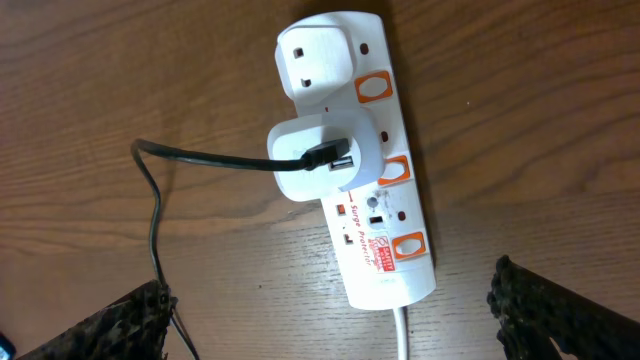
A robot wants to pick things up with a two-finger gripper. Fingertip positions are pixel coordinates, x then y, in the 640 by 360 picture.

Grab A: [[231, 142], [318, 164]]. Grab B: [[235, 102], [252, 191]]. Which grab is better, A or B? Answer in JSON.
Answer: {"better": "B", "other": "finger_hits_object"}

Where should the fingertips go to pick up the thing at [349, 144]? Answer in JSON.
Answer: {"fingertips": [[259, 119], [271, 184]]}

